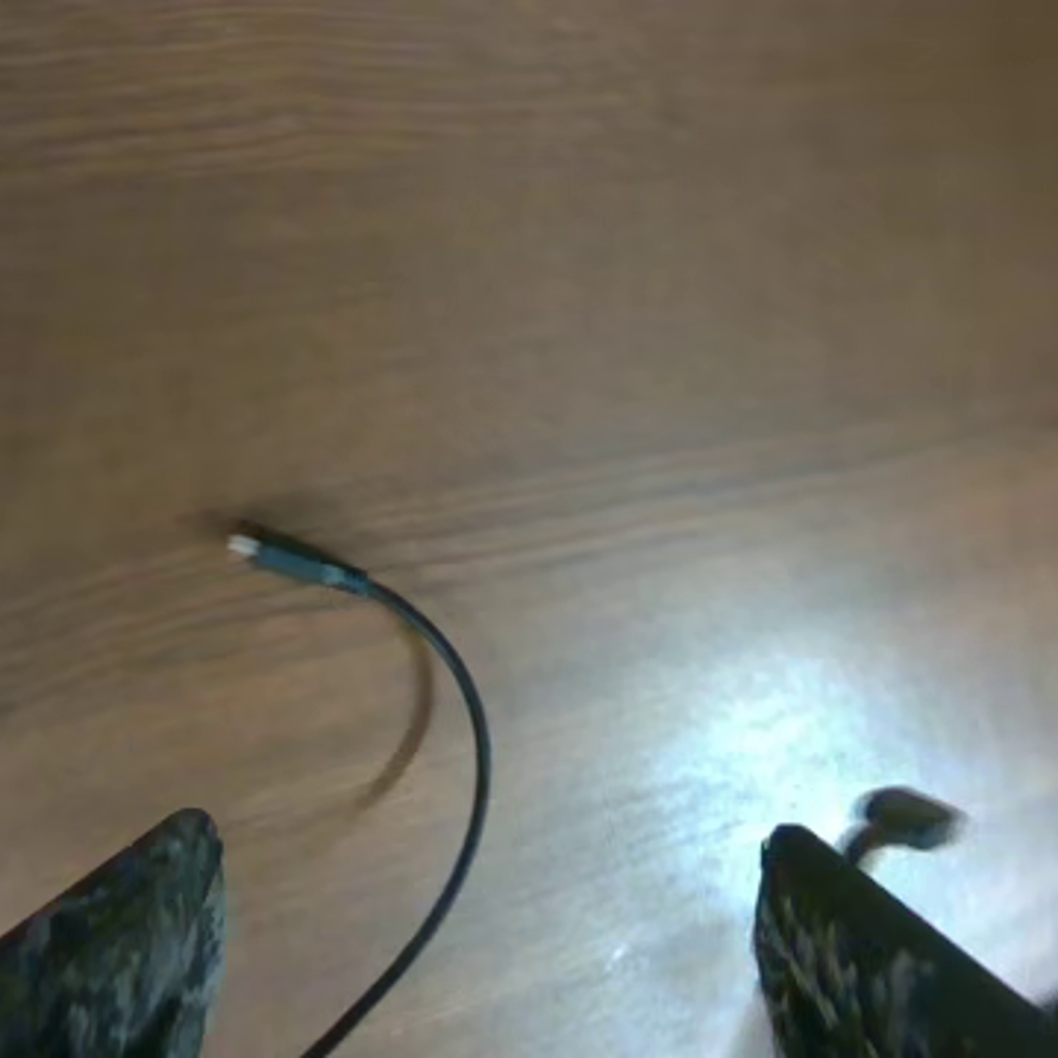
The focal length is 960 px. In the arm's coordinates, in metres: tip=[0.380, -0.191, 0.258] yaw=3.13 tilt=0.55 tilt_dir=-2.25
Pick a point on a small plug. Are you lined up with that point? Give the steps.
Small plug: pixel (254, 551)
Going straight down, the gripper lands at: (243, 597)
Offset right in the picture ≈ 0.004 m
Offset up in the picture ≈ 0.017 m
Picture right, in the arm's axes = (cos(yaw), sin(yaw)) = (cos(3.13), sin(3.13)) = (-1.000, 0.012)
Picture up, in the arm's axes = (-sin(yaw), cos(yaw)) = (-0.012, -1.000)
Move = offset right · picture right + offset up · picture up = 0.004 · (-1.000, 0.012) + 0.017 · (-0.012, -1.000) = (-0.004, -0.017) m
Target = tip + move = (0.380, -0.191) + (-0.004, -0.017) = (0.376, -0.208) m
Distance to move = √((-0.004)² + (-0.017)²) = 0.017 m
Lined up (within 0.02 m)? 0.017 < 0.02, so yes
